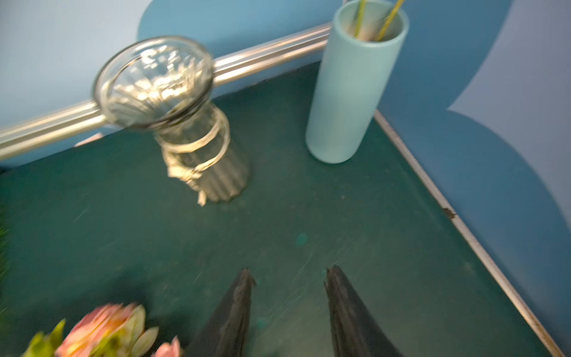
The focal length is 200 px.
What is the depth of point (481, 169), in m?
0.295
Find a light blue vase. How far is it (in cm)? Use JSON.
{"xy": [357, 62], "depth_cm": 20.1}
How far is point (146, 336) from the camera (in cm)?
25.9
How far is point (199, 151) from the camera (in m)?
0.223
